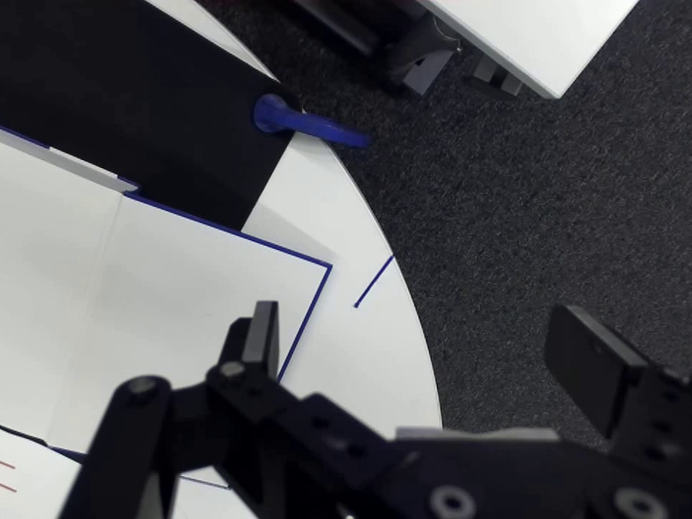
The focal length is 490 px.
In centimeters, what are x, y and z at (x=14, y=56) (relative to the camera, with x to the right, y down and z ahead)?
(-26.0, -16.0, 37.1)

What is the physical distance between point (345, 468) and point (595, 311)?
1319 millimetres

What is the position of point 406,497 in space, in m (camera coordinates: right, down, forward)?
(0.009, 0.035, 0.074)

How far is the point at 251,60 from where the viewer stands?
0.377 m

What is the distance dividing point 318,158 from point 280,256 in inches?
3.44

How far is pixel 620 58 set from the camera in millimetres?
1066

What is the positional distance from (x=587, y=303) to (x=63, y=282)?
1.179 m

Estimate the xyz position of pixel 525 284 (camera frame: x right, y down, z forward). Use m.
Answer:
(0.432, 0.060, 1.225)

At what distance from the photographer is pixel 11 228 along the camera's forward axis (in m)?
0.381

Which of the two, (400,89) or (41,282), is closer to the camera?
(41,282)

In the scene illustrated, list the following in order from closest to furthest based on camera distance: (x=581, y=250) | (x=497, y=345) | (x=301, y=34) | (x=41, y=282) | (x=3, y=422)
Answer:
(x=41, y=282)
(x=3, y=422)
(x=301, y=34)
(x=581, y=250)
(x=497, y=345)

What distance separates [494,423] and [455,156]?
0.721 meters

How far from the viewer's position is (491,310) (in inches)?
49.01

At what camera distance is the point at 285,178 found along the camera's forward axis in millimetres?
405

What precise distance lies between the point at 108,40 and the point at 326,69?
2.445 ft

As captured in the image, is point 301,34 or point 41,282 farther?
point 301,34

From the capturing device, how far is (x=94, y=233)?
385 millimetres

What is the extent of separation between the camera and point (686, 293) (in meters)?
1.236

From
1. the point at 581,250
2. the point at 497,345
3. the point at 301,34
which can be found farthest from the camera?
the point at 497,345

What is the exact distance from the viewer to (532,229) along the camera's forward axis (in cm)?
118.1

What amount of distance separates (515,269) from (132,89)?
1022 mm

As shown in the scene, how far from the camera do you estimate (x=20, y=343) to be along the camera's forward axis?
0.413 metres

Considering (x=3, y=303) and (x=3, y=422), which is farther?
(x=3, y=422)
